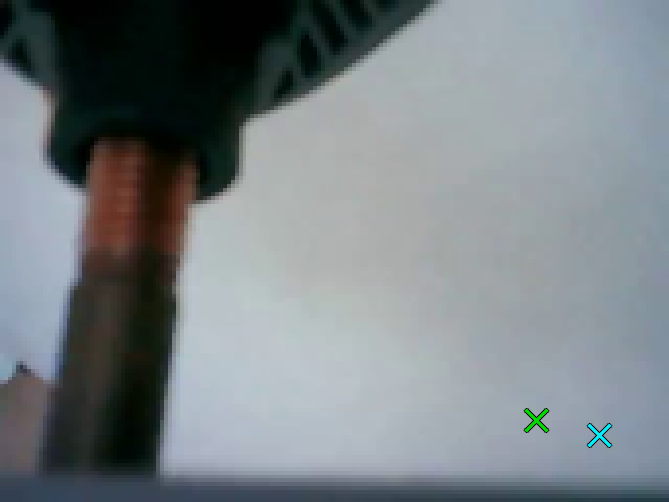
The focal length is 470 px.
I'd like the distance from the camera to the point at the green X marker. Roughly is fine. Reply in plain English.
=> Roughly 27 cm.
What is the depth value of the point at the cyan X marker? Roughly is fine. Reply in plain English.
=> Close to 27 cm.
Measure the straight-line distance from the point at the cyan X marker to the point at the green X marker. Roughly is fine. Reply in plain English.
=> Somewhere around 4 cm.
